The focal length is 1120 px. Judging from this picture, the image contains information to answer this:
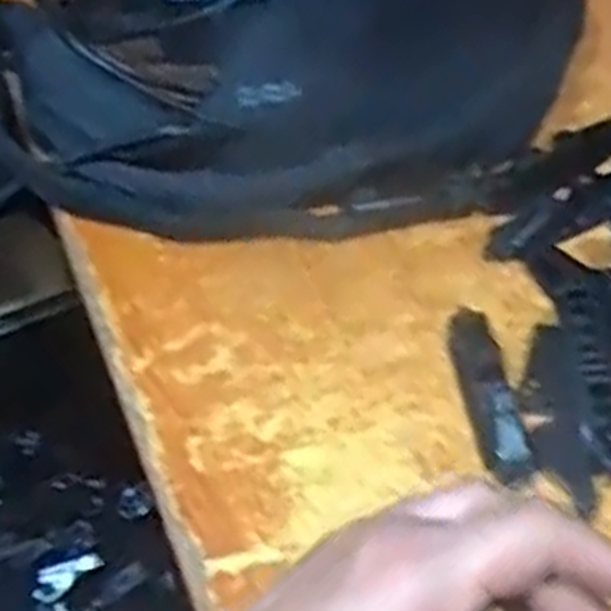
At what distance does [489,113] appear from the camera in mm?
481

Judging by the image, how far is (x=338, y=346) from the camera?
1.461 ft

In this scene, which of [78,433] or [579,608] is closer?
[579,608]

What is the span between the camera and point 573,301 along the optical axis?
436 millimetres

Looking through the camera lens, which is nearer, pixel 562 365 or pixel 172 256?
pixel 562 365

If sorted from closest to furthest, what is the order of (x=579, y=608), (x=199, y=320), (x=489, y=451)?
(x=579, y=608)
(x=489, y=451)
(x=199, y=320)

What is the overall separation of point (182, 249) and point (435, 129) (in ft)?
0.395

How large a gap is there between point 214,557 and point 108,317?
11.5cm

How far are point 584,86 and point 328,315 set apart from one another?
0.619 ft

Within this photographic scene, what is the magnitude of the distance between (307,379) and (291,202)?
3.51 inches

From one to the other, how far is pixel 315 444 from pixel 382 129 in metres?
0.146

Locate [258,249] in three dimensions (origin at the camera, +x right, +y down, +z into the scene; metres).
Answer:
(-0.020, -0.024, 0.481)

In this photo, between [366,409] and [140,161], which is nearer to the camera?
[366,409]

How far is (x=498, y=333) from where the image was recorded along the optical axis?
444 millimetres

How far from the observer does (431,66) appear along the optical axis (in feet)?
1.576

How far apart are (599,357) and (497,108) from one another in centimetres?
12.5

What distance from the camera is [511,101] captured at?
0.481 metres

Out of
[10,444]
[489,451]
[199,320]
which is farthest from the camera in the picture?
[10,444]

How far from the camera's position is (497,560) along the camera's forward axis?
31.1cm

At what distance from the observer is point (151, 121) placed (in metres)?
0.486

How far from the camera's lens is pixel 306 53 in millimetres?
479

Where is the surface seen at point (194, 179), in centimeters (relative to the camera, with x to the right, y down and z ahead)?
(-4.7, -5.4, 48.5)

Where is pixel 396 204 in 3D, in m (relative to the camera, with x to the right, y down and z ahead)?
(0.040, -0.044, 0.485)
